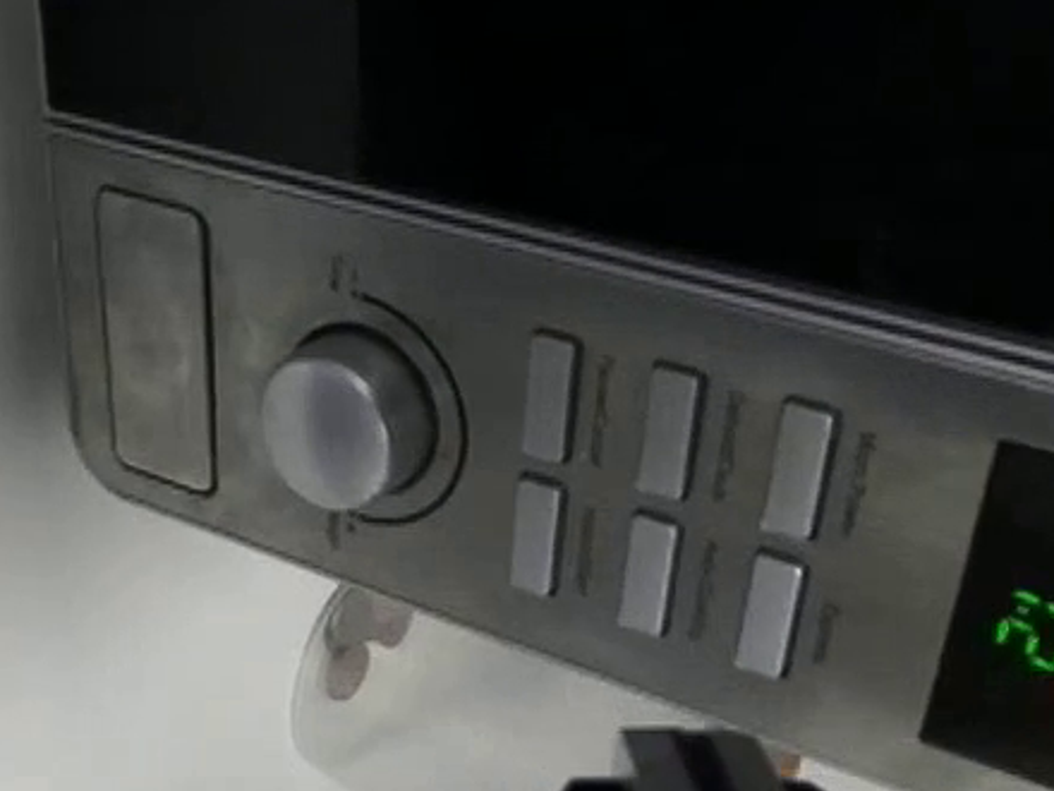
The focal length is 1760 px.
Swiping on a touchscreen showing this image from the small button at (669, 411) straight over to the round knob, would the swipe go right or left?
left
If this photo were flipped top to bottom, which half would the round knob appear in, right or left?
left
